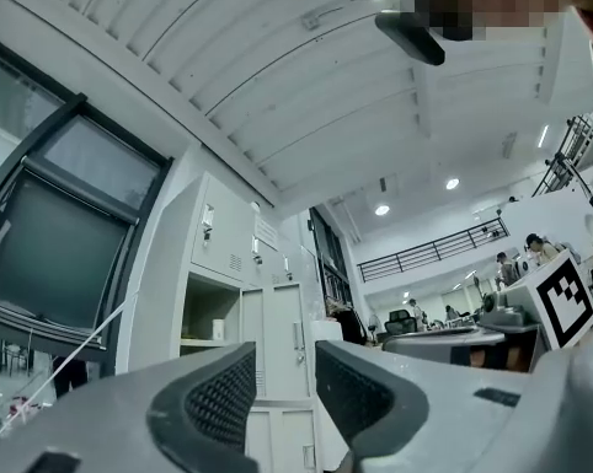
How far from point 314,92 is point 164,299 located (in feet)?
5.994

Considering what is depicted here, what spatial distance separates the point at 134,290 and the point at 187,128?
1.334 metres

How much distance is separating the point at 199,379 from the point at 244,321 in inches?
27.61

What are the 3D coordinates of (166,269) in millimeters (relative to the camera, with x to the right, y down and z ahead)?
(-470, 114, 577)

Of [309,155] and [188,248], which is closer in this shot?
[188,248]

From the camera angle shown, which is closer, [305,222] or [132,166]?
[132,166]

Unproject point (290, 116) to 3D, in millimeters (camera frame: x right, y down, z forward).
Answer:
(-42, -1133, 1594)

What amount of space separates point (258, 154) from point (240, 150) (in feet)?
0.665

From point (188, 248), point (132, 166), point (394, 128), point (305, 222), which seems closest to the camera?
point (188, 248)

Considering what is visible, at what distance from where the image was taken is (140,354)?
0.464m

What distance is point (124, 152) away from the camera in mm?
1114

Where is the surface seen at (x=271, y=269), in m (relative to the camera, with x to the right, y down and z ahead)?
(-0.135, 0.179, 0.978)

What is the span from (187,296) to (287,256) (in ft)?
2.138

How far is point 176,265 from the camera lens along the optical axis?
1.780 ft

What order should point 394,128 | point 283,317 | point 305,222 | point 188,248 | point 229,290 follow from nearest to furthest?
point 188,248
point 283,317
point 229,290
point 394,128
point 305,222

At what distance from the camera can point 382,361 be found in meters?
0.062

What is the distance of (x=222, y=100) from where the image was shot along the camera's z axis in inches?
54.09

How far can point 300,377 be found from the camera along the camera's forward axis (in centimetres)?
52.6

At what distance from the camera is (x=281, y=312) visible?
66.6 cm

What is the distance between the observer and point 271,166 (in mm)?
2080

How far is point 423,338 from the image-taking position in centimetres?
13.3

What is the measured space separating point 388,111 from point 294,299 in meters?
1.949

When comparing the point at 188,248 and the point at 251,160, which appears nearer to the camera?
the point at 188,248
